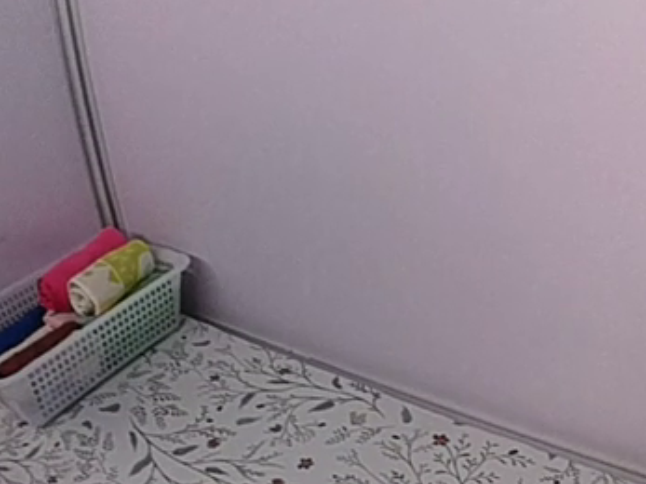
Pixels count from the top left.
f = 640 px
the point at (367, 114) z distance from camera - 0.62 meters
the point at (373, 252) vs the point at (444, 162) nearer - The point at (444, 162)
the point at (624, 445) distance to camera - 0.56 meters
the point at (190, 350) distance to camera - 0.87 meters
point-to-point distance the point at (198, 389)–the point at (358, 203) - 0.32 meters
the point at (358, 203) distance to camera - 0.67 meters
straight-line distance the point at (624, 445) to the point at (190, 350) - 0.58 meters
the point at (198, 389) distance from viewpoint - 0.79 meters
